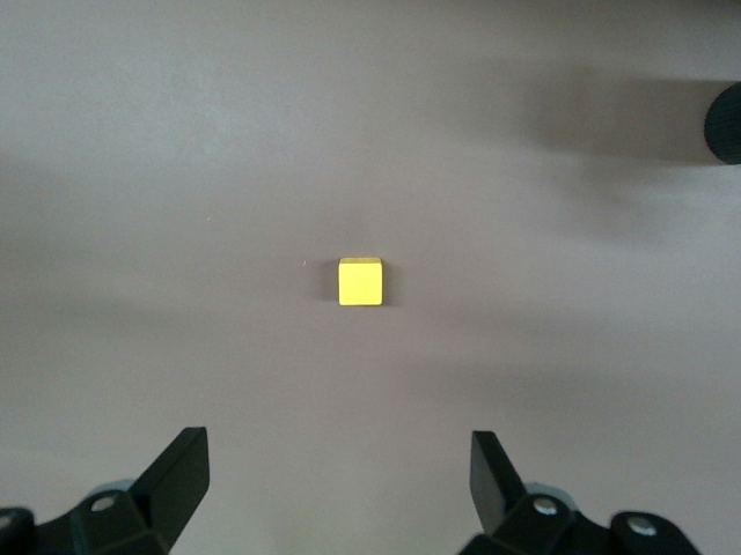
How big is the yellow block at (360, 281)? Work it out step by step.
Real size: about 5.4 cm
Edge pixels: (360, 258), (360, 304)
Apparent size = 304 - 258 = 46 px
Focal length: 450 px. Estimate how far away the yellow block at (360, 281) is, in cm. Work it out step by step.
Depth = focal length * real size / apparent size = 450 * 5.4 / 46 = 52.8 cm
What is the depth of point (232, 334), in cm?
58.4
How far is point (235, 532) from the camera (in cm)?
64.1
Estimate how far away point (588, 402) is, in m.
0.60
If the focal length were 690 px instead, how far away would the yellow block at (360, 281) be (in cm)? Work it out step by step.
Depth = focal length * real size / apparent size = 690 * 5.4 / 46 = 81.0 cm
